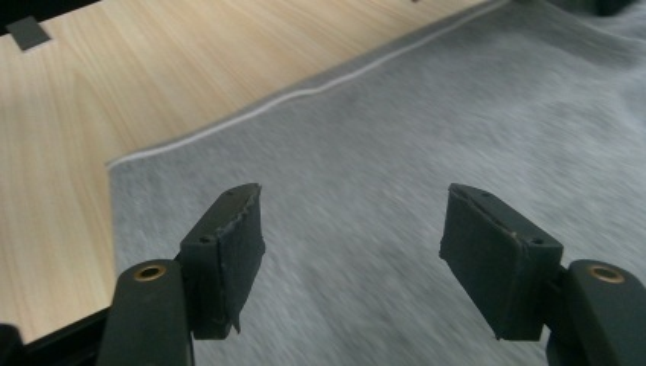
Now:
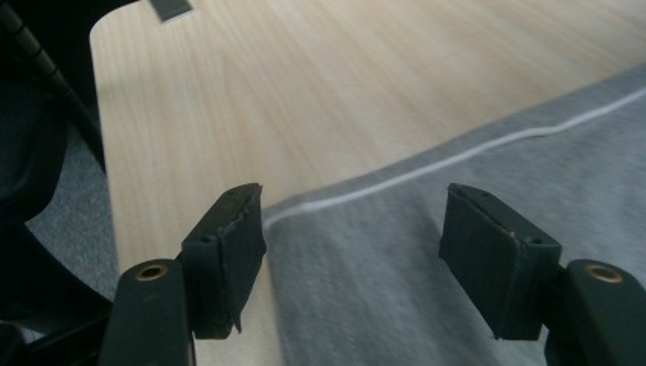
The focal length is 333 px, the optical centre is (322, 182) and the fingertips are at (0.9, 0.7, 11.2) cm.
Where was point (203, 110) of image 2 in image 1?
[55, 115]
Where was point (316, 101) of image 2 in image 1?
[145, 98]
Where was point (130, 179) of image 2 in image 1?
out of view
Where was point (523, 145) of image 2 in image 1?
[294, 103]
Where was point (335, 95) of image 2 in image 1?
[160, 92]
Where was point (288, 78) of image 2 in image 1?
[126, 84]
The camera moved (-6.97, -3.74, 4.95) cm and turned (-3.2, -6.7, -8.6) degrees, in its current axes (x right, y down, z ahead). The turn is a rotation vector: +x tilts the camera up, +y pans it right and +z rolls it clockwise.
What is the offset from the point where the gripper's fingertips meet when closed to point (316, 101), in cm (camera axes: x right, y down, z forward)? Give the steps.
Match in image 1: (145, 98)
Lens distortion: small
Without the rotation = (145, 98) rotated by (3.2, 6.7, 8.6) degrees = (205, 61)
Parallax in x = 205 - 316 = -111 px
Pixels from centre = 205 - 322 = -117 px
Depth = (focal length * move right - pixels from centre * move ahead) / parallax = (333 * (-6.97) - (-117) * 4.95) / (-111) = (-2321.01 - (-579.15)) / (-111) = -1741.86 / (-111) = 15.7 cm
Right of the camera = (x - centre x) * depth / focal length = (316 - 322) * 15.7 / 333 = -0.3 cm
Down from the camera = (y - centre y) * depth / focal length = (101 - 182) * 15.7 / 333 = -3.8 cm
Offset = (right, down, depth) - fingertips = (-0.3, -3.8, 15.7) - (0.9, 0.7, 11.2) = (-1.2, -4.5, 4.5) cm
Between the fingers? no
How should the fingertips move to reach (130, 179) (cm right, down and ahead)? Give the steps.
Match in image 1: out of view, so can't triangulate
Estimated depth: about 14.0 cm
Right of the camera = (x - centre x) * depth / focal length = (130 - 322) * 14.0 / 333 = -8.1 cm
Down from the camera = (y - centre y) * depth / focal length = (179 - 182) * 14.0 / 333 = -0.1 cm
Offset = (right, down, depth) - fingertips = (-8.1, -0.1, 14.0) - (0.9, 0.7, 11.2) = (-9.0, -0.8, 2.8) cm
Between the fingers? no
